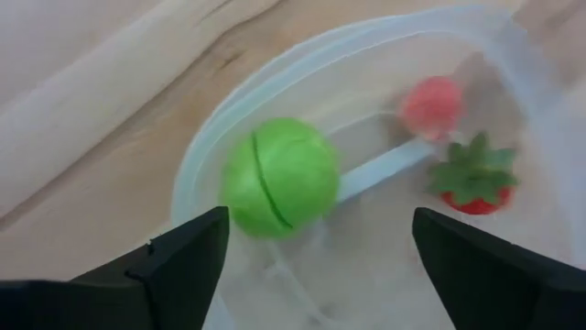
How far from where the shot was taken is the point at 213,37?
0.149 meters

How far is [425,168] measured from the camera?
16.3 centimetres

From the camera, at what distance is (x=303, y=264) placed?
156mm

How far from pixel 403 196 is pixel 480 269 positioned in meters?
0.090

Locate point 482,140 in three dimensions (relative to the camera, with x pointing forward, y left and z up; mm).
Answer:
(142, -91, 13)

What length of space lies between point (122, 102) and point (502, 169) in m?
0.183

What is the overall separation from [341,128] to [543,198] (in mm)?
133

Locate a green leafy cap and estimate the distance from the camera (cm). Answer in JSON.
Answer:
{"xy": [475, 179], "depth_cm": 13.8}

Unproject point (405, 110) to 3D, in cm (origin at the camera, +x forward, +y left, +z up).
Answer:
(14.2, -5.3, 2.8)

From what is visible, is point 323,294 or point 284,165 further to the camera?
point 323,294

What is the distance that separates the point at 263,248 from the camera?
0.153m

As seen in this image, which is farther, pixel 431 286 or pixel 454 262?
pixel 431 286

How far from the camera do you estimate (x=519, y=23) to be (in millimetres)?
172

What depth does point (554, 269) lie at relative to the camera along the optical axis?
0.204 ft

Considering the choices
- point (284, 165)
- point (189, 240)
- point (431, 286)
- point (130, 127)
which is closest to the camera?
point (189, 240)

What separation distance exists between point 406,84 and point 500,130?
0.064 m

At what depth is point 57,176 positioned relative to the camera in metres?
0.141

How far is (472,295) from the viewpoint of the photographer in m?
0.077
